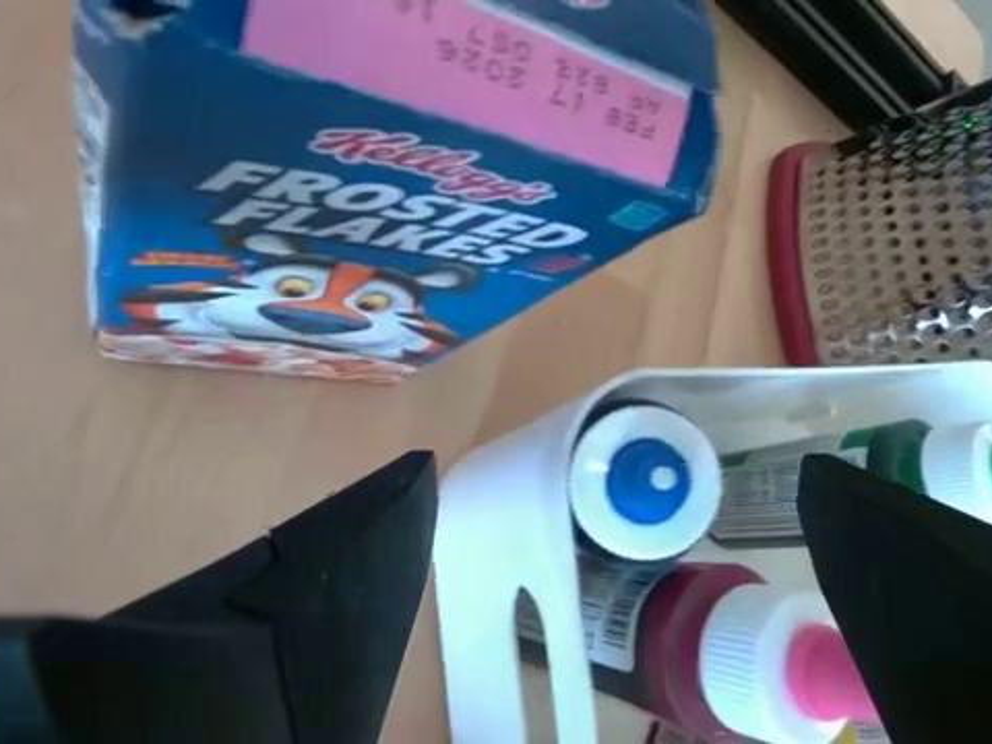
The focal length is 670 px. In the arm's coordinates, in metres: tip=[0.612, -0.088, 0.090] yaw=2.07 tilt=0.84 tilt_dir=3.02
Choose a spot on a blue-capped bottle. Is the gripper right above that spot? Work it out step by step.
Blue-capped bottle: pixel (652, 480)
Spot straight below the gripper: (549, 495)
Offset right in the picture ≈ 0.018 m
Offset up in the picture ≈ 0.004 m
Picture right, in the arm's axes = (cos(yaw), sin(yaw)) = (cos(2.07), sin(2.07)) = (-0.479, 0.878)
Picture up, in the arm's axes = (-sin(yaw), cos(yaw)) = (-0.878, -0.479)
Move = offset right × picture right + offset up × picture up = 0.018 × (-0.479, 0.878) + 0.004 × (-0.878, -0.479) = (-0.012, 0.014) m
Target = tip + move = (0.612, -0.088) + (-0.012, 0.014) = (0.600, -0.074) m
Length of the move = √((-0.012)² + 0.014²) = 0.018 m
Lined up (within 0.02 m)? 0.018 < 0.02, so yes
